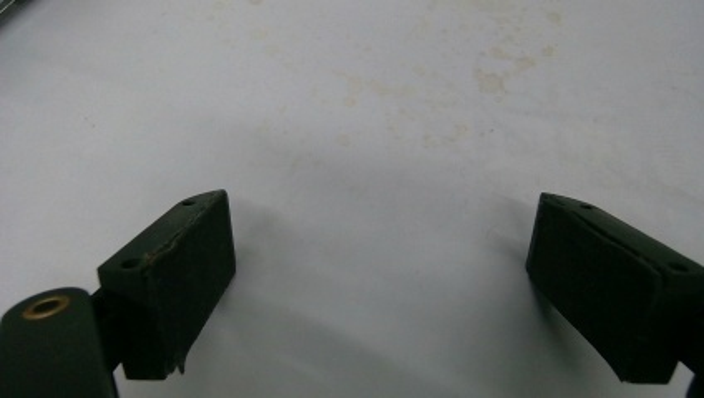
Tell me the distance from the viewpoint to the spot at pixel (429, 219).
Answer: 10.9 centimetres
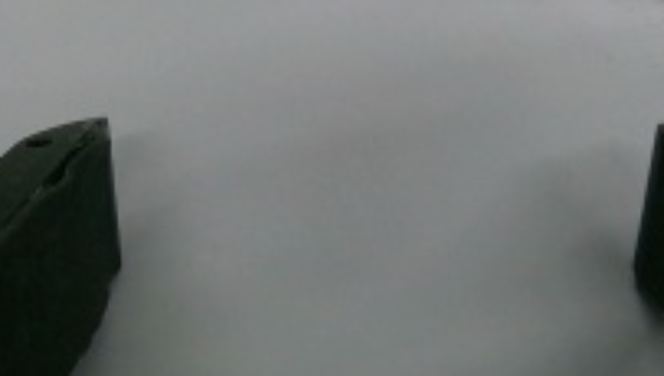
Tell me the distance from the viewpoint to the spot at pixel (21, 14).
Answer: 12.2 centimetres
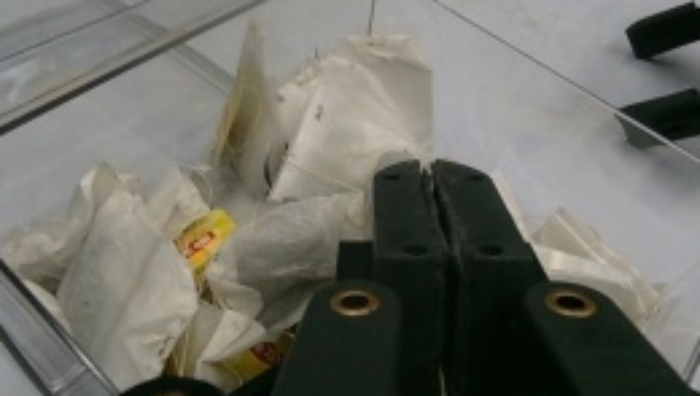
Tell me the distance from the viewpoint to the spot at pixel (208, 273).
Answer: 15.8 centimetres
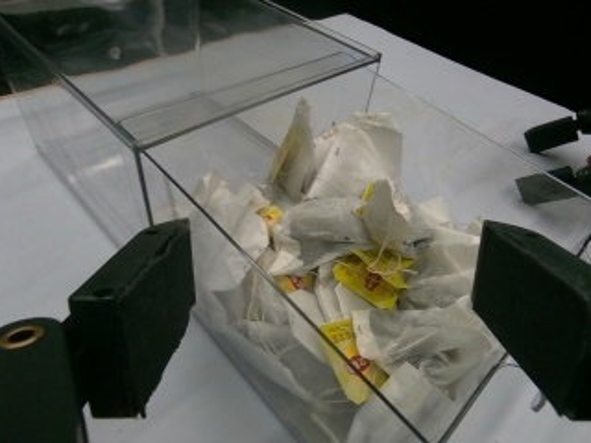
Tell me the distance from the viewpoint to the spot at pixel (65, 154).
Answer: 24.2 centimetres
